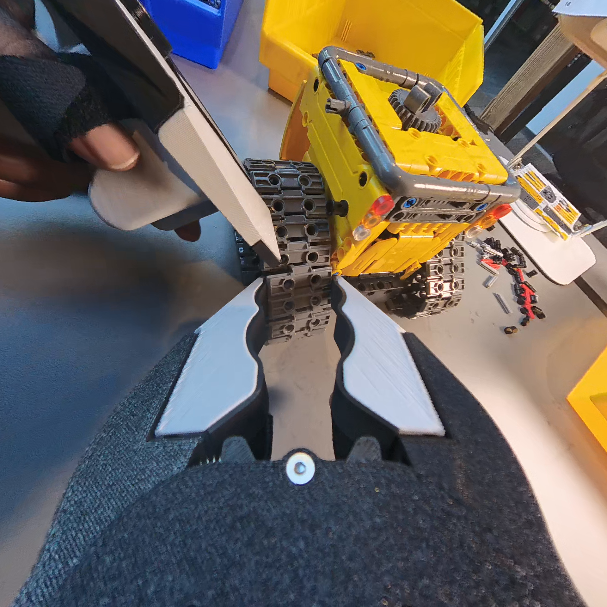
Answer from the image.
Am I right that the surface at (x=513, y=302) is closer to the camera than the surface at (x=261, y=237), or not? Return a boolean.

false

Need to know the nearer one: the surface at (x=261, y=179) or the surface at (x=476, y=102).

surface at (x=261, y=179)

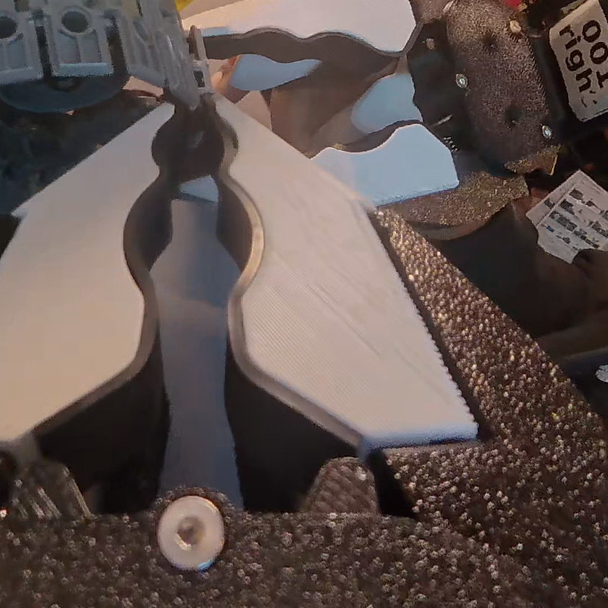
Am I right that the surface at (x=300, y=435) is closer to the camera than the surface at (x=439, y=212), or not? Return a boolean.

true

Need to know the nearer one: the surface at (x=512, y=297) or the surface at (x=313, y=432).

surface at (x=313, y=432)

